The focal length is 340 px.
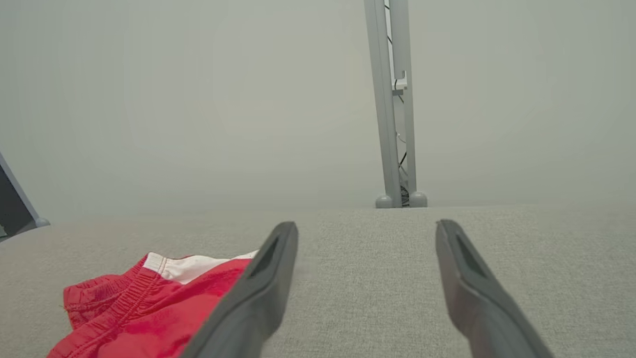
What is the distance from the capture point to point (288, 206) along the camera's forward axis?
836 millimetres

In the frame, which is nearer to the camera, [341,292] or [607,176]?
[341,292]

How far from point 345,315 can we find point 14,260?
1.681ft

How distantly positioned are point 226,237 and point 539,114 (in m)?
0.59

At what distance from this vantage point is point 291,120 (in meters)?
0.74

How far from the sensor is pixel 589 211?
376 mm

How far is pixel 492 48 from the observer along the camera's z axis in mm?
594

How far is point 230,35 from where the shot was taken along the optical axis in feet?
2.31

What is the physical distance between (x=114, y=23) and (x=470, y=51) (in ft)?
2.29

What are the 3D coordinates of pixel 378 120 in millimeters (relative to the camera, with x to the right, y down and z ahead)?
(123, -119, 703)

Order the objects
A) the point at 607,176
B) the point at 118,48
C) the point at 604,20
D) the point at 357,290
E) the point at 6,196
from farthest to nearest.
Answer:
1. the point at 6,196
2. the point at 118,48
3. the point at 607,176
4. the point at 604,20
5. the point at 357,290

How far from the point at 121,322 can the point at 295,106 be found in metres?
0.52

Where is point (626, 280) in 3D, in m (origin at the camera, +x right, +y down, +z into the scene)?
(0.269, 0.088, 0.260)

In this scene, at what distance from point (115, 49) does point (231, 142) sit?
0.955ft

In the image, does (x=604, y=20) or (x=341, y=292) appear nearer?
(x=341, y=292)

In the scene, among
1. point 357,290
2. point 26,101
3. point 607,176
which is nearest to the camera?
point 357,290

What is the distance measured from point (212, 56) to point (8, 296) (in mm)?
511

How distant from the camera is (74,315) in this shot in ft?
0.91

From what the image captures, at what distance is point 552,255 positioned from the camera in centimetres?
30.9

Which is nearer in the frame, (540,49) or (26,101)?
(540,49)

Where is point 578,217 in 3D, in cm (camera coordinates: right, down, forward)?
(30.7, 4.4, 36.8)

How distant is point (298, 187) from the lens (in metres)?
0.81

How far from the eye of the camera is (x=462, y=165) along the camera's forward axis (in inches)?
27.44
